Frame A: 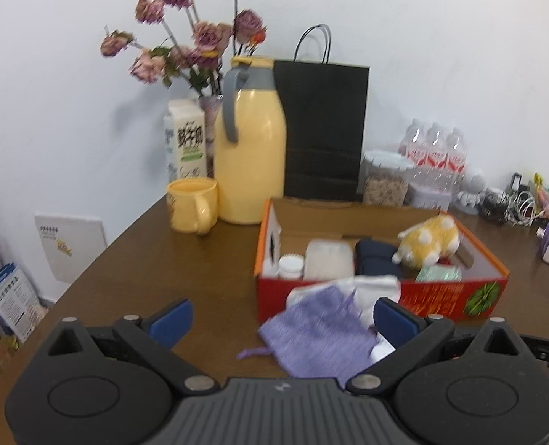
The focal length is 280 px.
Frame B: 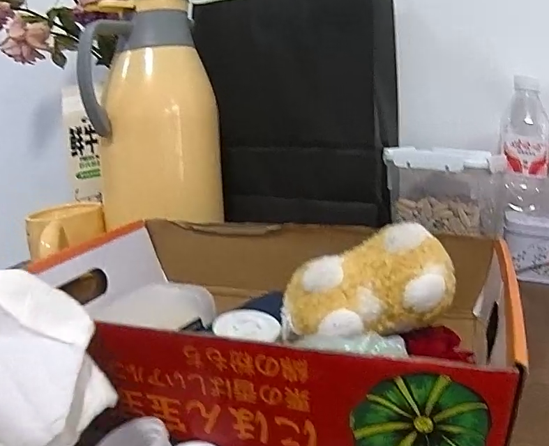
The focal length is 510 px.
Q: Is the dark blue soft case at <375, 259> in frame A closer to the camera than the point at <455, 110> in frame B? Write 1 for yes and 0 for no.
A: 1
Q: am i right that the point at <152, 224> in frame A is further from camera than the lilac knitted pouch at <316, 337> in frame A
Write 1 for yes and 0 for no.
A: 1
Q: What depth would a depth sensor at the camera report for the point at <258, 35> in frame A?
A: ~423 mm
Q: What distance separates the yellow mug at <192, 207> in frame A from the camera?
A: ~474 mm
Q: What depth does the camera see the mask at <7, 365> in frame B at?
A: ~189 mm
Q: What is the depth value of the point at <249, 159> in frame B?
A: ~645 mm
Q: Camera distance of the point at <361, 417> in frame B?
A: ~203 mm
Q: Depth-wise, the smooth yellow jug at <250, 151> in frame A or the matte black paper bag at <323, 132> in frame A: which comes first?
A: the smooth yellow jug
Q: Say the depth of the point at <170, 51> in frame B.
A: ~538 mm
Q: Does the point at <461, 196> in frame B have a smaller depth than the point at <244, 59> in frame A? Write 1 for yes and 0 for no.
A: 0
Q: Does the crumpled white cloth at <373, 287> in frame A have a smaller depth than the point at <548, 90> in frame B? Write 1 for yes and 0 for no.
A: 1
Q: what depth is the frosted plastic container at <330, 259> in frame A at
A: ~364 mm
